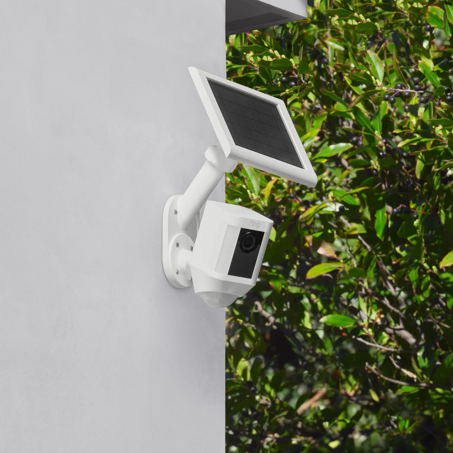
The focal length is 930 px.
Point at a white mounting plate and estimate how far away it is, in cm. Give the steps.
Pixel: (172, 240)
Endpoints: (175, 195), (178, 289)
Size in the image = sqrt((178 - 175)^2 + (289 - 195)^2) = 94 px
Physical size: about 11.5 cm
Depth = focal length * physical size / size in the image = 930 * 11.5 / 94 = 113.8 cm
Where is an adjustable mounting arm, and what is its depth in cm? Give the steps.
Pixel: (189, 218)
Endpoints: (167, 279), (216, 147)
Size in the image = sqrt((216 - 167)^2 + (279 - 147)^2) = 141 px
Physical size: about 17.3 cm
Depth = focal length * physical size / size in the image = 930 * 17.3 / 141 = 114.1 cm
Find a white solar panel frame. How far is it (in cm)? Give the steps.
Pixel: (246, 152)
Endpoints: (188, 68), (314, 186)
Size in the image = sqrt((314 - 188)^2 + (186 - 68)^2) = 173 px
Physical size: about 19.8 cm
Depth = focal length * physical size / size in the image = 930 * 19.8 / 173 = 106.4 cm
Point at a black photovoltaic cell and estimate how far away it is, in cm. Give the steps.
Pixel: (255, 124)
Endpoints: (208, 80), (302, 167)
Size in the image = sqrt((302 - 208)^2 + (167 - 80)^2) = 128 px
Physical size: about 15.4 cm
Depth = focal length * physical size / size in the image = 930 * 15.4 / 128 = 111.9 cm
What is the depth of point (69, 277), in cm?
103.6
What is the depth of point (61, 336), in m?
1.024
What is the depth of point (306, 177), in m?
1.110
